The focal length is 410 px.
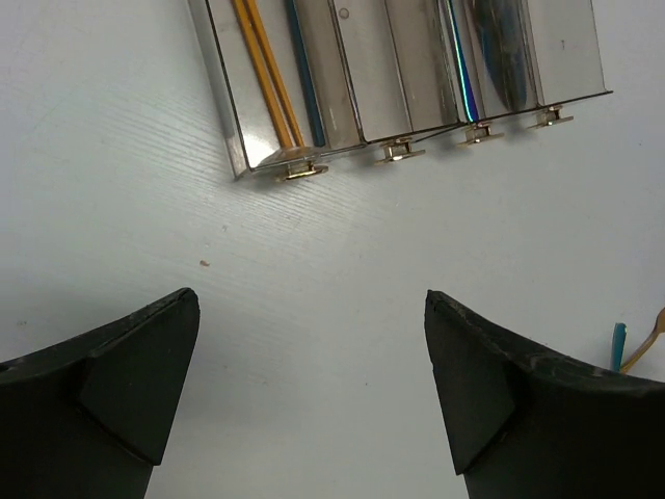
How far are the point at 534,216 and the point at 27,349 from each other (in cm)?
44.1

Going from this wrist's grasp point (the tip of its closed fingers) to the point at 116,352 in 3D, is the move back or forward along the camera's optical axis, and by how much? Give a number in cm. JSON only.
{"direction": "back", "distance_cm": 5.7}

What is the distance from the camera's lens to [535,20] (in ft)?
1.286

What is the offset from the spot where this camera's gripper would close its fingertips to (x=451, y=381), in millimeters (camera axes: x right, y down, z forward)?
(42, 20, -32)

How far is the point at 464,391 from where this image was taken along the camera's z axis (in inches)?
4.16

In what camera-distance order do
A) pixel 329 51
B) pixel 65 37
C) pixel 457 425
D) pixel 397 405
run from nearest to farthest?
pixel 457 425, pixel 65 37, pixel 329 51, pixel 397 405

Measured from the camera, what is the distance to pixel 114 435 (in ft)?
0.302

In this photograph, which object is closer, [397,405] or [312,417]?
[312,417]

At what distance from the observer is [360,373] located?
34.8 centimetres

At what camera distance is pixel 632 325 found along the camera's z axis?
463 mm

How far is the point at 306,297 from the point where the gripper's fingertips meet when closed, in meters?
0.181

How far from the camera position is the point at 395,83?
34.3 centimetres

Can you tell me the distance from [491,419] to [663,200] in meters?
0.533

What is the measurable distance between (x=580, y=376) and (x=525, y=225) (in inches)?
14.52

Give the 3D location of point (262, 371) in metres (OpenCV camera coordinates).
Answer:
(-0.049, 0.093, 0.320)

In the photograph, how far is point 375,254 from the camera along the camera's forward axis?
34.8 cm

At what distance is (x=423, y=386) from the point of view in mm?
371

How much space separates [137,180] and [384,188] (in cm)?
19.3

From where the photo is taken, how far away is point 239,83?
0.986ft

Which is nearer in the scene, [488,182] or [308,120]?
[308,120]

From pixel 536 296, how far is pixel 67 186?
42.2cm

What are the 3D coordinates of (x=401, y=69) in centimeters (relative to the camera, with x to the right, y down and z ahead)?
(6.5, -15.6, 34.4)

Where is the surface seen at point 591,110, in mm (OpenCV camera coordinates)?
(281, -150, 424)

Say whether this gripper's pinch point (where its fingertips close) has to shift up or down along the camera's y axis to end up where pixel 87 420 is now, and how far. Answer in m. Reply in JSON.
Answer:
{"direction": "down", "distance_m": 0.017}

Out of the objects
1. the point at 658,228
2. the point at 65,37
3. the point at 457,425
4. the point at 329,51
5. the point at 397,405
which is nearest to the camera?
the point at 457,425

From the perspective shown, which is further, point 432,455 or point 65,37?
point 432,455

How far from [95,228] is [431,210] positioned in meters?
0.268
